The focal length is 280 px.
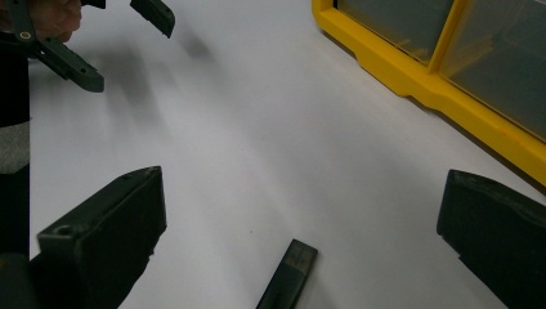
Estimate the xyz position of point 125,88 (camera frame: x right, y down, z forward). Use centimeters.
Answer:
(-14.7, -6.6, 27.8)

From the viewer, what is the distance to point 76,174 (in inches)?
8.68

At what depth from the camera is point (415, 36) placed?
0.20 metres

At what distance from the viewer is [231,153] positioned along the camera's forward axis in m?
0.21

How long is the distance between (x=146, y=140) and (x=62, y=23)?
0.12m

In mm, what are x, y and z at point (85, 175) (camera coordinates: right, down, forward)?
(-146, 17, 218)

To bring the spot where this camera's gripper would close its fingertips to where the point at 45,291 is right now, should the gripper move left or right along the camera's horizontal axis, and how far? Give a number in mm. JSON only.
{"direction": "left", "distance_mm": 54}

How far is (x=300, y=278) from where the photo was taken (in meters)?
0.15

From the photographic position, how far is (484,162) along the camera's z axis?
182 millimetres

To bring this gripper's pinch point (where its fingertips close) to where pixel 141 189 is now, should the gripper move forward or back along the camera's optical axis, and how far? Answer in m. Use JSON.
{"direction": "back", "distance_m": 0.038}

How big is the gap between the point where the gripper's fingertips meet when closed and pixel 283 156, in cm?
9.3

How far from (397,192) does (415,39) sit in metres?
0.12

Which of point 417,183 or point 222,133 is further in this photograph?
point 222,133

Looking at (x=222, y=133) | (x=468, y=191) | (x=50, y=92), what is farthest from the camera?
(x=50, y=92)

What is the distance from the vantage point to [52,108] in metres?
0.27

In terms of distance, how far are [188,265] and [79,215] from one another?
0.392 ft

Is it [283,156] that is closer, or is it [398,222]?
[398,222]

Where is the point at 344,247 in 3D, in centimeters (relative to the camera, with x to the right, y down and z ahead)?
(4.2, 5.4, 16.2)

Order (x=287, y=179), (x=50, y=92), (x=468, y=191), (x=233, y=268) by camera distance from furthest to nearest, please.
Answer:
(x=50, y=92) → (x=287, y=179) → (x=233, y=268) → (x=468, y=191)

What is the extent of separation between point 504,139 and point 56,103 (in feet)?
1.23

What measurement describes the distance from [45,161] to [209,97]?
146mm

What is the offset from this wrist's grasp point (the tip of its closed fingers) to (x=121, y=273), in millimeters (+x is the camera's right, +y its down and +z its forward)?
(-45, 22, -45)

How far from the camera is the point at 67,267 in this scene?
55 mm

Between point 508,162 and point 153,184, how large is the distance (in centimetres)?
21.1

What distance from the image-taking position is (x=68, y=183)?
216 mm

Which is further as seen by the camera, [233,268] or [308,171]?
[308,171]

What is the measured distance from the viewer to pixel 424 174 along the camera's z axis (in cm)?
18.2
